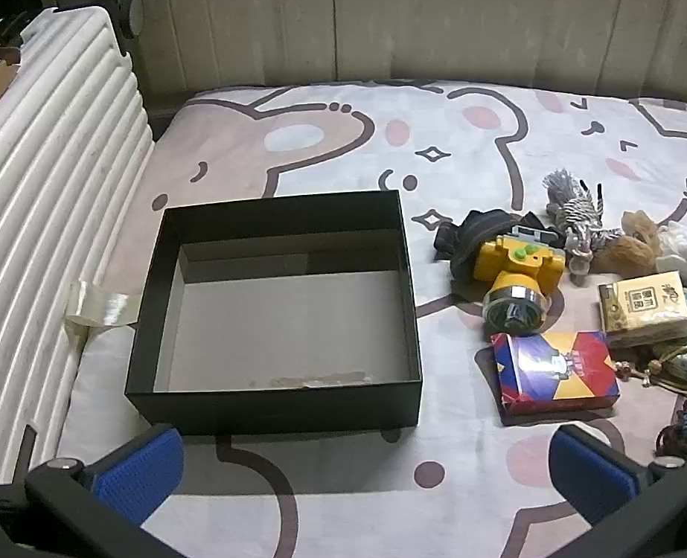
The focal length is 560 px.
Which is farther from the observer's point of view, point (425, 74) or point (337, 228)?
point (425, 74)

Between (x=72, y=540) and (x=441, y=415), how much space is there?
1.141 feet

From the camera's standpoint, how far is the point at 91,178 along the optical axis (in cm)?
45.9

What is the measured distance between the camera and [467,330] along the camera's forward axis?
17.04 inches

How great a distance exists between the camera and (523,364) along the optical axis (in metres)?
0.384

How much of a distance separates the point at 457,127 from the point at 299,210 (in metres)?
0.248

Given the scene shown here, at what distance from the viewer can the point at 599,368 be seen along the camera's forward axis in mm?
379

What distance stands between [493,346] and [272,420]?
0.174 meters

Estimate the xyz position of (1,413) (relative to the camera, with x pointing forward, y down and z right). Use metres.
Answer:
(0.328, 0.093, -0.241)

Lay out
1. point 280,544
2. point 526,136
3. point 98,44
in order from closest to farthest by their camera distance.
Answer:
point 280,544, point 98,44, point 526,136

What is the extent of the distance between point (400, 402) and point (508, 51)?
1.587 ft

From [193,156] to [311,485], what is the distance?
38.2cm

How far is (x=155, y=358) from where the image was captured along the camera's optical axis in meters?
0.401

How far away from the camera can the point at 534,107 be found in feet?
2.090

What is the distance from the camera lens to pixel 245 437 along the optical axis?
0.389m

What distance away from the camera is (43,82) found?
0.378 metres

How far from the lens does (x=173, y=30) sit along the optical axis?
2.024ft

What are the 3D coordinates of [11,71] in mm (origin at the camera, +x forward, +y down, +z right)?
(365, -167, -268)

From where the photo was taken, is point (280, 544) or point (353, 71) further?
point (353, 71)

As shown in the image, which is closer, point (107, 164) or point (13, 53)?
point (13, 53)

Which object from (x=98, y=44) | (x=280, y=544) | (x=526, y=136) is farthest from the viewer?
(x=526, y=136)

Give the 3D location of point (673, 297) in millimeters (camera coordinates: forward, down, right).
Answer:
(378, 14, 257)

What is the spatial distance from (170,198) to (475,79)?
402mm
